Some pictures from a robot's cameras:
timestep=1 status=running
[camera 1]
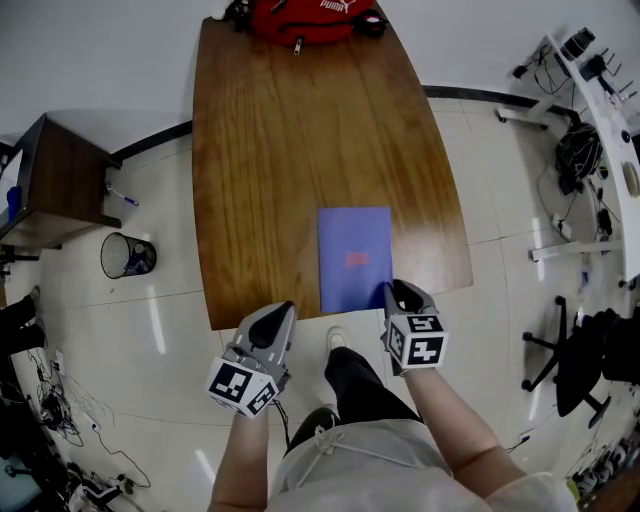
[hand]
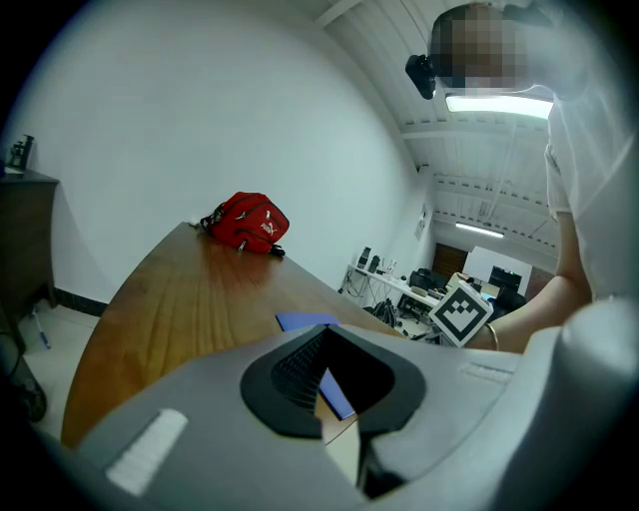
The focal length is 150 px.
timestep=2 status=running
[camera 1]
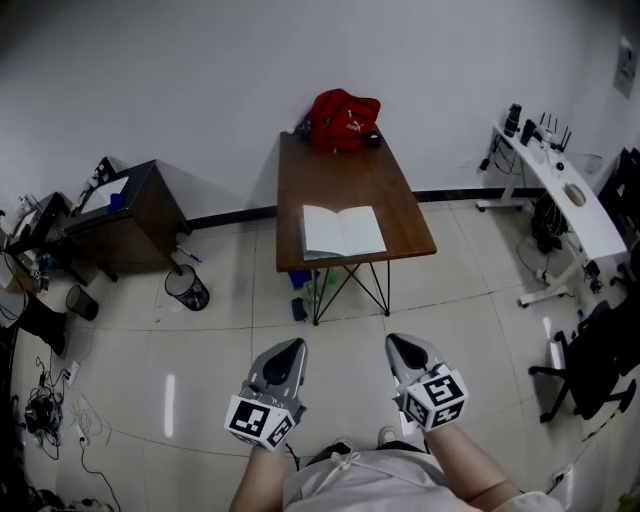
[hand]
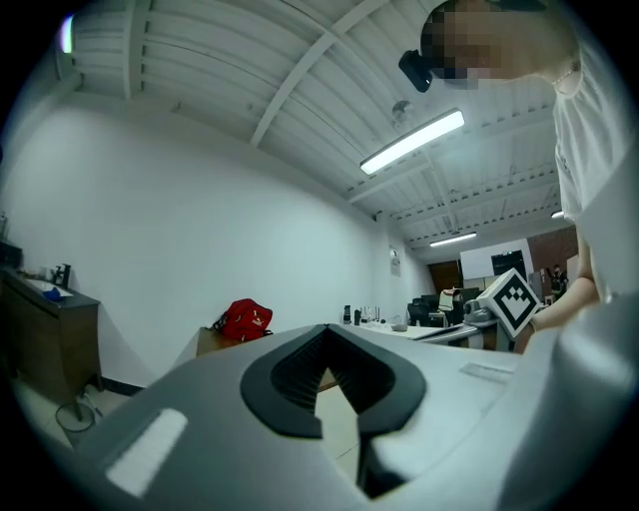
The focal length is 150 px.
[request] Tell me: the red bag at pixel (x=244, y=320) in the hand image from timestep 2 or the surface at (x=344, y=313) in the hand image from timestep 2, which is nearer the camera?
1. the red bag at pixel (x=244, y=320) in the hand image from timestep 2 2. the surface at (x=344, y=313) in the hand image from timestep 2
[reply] 1. the red bag at pixel (x=244, y=320) in the hand image from timestep 2
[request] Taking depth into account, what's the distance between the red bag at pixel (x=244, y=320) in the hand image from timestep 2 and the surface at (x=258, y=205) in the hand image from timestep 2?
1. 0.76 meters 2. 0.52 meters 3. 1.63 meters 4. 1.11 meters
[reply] 4. 1.11 meters
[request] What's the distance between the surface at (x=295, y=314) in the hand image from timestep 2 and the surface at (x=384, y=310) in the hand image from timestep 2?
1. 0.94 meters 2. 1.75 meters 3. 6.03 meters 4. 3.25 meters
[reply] 2. 1.75 meters
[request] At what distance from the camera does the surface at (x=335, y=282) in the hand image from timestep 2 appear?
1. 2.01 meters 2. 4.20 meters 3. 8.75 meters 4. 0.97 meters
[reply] 1. 2.01 meters
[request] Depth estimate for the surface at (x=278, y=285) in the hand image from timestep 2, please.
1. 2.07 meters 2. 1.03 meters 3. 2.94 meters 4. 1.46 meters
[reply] 4. 1.46 meters
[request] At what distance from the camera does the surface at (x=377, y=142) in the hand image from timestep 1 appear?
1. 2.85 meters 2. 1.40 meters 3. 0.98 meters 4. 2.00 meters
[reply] 2. 1.40 meters
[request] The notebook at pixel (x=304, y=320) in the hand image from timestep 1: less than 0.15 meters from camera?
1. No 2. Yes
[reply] 1. No
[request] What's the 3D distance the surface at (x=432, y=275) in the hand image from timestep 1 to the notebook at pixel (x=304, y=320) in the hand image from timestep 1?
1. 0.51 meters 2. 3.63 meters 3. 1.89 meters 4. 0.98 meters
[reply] 2. 3.63 meters
